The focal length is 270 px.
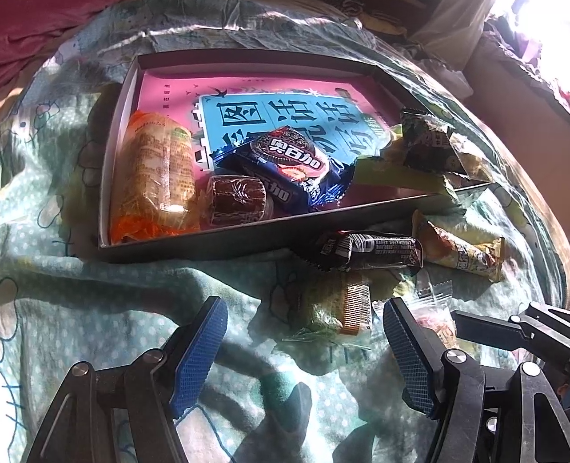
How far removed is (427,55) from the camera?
3.972 ft

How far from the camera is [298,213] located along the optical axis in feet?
0.504

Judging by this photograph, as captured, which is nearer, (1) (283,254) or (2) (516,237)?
(1) (283,254)

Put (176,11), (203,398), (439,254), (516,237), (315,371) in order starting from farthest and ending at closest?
(176,11) → (516,237) → (439,254) → (315,371) → (203,398)

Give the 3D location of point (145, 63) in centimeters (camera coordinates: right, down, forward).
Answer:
(-14.7, -17.0, 21.6)

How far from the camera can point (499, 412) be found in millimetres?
52

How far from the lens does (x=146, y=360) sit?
0.235 feet

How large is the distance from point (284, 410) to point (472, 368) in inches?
3.24

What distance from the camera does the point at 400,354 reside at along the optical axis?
0.297ft

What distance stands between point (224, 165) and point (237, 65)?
0.179m

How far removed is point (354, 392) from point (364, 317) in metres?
0.042

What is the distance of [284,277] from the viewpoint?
14.4 cm

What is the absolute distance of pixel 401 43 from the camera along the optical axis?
1290 millimetres

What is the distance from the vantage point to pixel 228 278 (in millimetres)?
131

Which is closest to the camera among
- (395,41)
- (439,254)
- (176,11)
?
(439,254)

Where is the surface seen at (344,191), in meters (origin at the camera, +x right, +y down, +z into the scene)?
(0.039, -0.026, 0.174)

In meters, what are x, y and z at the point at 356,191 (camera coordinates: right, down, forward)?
(0.050, -0.028, 0.185)

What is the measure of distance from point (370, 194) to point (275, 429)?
0.517ft

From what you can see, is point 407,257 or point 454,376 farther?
point 407,257

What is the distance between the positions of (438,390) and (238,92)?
273 millimetres

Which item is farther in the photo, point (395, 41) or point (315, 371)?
point (395, 41)

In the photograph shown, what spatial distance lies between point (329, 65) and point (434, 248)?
25.7cm

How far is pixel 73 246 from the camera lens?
11.6 cm
